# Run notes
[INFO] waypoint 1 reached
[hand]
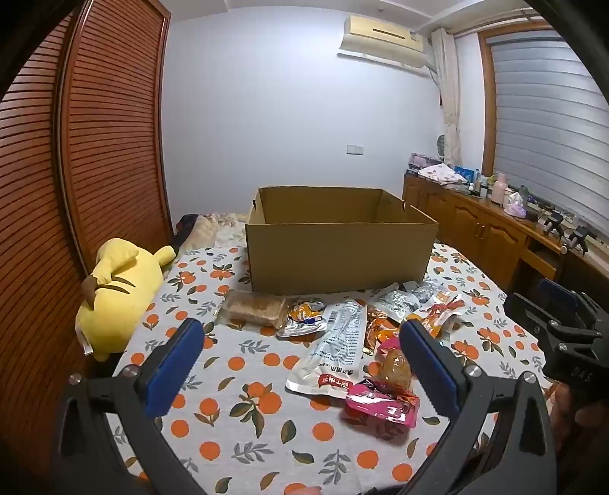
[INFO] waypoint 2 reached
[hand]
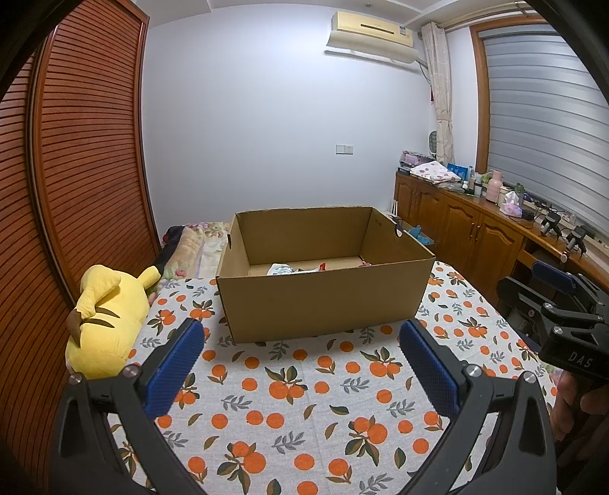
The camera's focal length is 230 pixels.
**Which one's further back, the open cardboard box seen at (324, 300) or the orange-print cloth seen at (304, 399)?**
open cardboard box

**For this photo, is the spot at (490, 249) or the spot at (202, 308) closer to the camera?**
spot at (202, 308)

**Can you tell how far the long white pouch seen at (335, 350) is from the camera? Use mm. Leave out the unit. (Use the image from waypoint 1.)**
255

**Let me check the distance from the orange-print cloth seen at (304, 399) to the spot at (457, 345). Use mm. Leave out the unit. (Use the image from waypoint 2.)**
255

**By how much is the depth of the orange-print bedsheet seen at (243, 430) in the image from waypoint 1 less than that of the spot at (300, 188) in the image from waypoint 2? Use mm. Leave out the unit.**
1977

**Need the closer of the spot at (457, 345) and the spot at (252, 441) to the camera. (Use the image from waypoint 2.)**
spot at (252, 441)

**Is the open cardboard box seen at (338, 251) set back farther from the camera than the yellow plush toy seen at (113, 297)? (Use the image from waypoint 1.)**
No

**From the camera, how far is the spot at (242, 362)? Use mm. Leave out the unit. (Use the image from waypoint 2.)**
292

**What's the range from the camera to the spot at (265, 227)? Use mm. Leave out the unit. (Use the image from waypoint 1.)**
305

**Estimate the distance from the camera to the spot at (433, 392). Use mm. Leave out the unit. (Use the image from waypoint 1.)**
67

